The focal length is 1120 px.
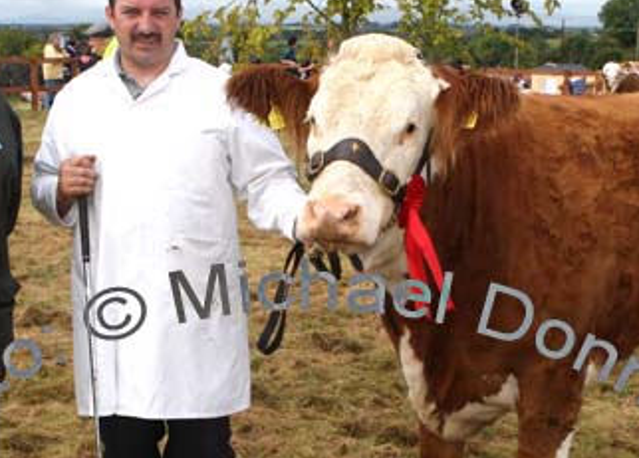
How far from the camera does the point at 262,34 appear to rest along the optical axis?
572cm

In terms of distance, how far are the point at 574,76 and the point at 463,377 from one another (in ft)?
65.7

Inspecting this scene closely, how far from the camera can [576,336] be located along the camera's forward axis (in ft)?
11.4

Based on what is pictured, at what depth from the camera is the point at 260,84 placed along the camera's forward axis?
3.25 m

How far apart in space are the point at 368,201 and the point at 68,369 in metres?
3.33

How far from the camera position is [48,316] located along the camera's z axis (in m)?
6.67

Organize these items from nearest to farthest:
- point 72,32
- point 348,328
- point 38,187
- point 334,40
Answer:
point 38,187, point 334,40, point 348,328, point 72,32

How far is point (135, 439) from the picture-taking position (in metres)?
3.33

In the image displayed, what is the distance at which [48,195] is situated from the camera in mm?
3269

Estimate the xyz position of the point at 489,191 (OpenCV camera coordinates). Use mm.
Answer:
(522, -115, 3441)

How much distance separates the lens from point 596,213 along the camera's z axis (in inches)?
139

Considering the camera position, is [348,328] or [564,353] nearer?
[564,353]

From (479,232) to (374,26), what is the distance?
297 cm

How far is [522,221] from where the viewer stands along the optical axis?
11.3 ft

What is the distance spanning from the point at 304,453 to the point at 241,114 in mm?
1968

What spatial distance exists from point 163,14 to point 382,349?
3.43 m

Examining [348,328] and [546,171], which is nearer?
[546,171]

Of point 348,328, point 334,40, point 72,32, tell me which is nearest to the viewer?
point 334,40

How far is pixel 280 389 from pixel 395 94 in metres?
2.83

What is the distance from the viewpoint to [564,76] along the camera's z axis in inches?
841

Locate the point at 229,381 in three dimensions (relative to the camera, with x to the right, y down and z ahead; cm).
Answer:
(-26, 44, 322)

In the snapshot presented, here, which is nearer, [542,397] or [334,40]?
[542,397]

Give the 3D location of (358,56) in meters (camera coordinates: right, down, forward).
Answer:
(0.11, -0.47, 3.08)
